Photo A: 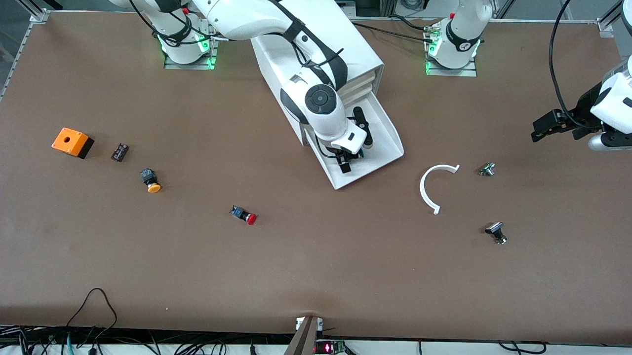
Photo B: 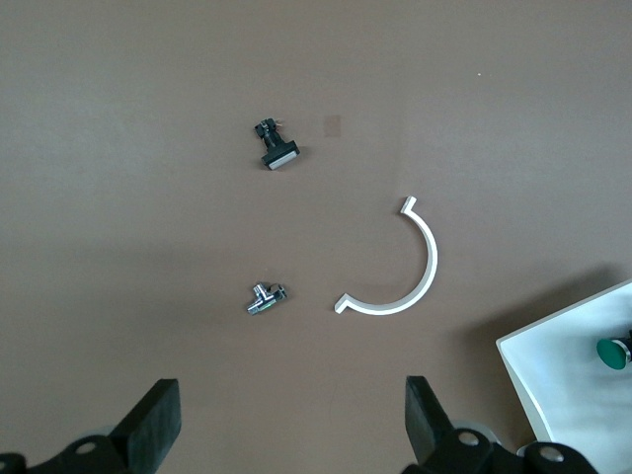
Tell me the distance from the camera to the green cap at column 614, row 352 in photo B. 49.4 cm
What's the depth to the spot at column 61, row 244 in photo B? 55.0 cm
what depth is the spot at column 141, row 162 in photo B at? 53.7 cm
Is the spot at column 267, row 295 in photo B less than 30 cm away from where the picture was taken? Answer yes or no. no
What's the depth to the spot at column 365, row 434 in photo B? 58.4 cm
